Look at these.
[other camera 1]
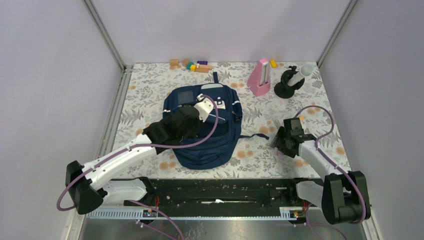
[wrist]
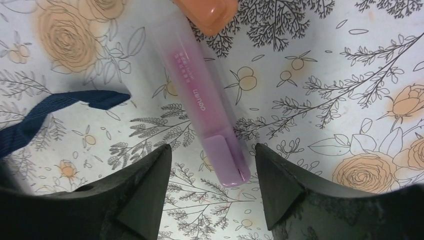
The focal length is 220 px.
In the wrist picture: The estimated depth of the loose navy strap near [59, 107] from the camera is 16.3 centimetres.
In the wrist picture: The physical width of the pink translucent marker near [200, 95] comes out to 2.3 centimetres.
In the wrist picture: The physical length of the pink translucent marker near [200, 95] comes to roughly 11.2 centimetres.
